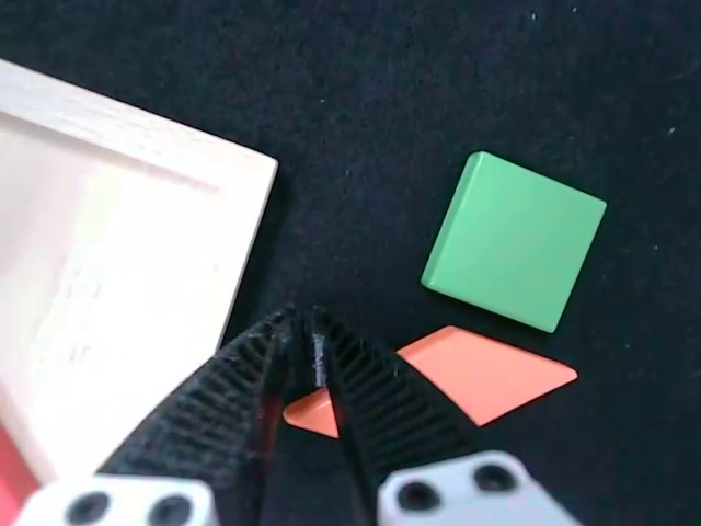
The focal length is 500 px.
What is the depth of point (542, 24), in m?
0.127
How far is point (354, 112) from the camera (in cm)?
12.4
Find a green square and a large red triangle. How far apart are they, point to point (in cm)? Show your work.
Green square: pixel (517, 232), depth ≈ 12.3 cm
Large red triangle: pixel (490, 377), depth ≈ 12.6 cm
Difference across the image ≈ 3.7 cm
Depth difference = 12.6 − 12.3 = 0.3 cm
Straight-line distance = √(difference across the image² + depth difference²) = √(3.7² + 0.3²) = 3.7 cm
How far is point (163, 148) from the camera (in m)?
0.119
